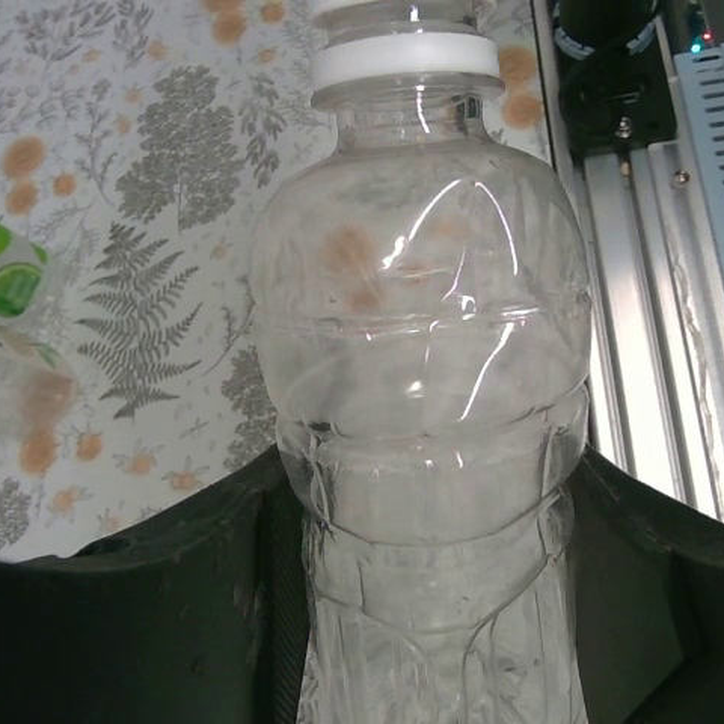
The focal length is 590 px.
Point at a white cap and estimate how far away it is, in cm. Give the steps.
Position in the image: (380, 56)
Opposite edges: (312, 66), (496, 52)
Apparent size = sqrt((496 - 312)**2 + (66 - 52)**2) = 185 px
Physical size ~ 2.8 cm
Depth = focal length * physical size / apparent size = 590 * 2.8 / 185 = 8.9 cm
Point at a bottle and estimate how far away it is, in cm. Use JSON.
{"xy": [420, 294], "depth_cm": 8.5}
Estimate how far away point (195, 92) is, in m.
0.476
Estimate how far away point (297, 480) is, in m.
0.103
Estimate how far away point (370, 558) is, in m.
0.093
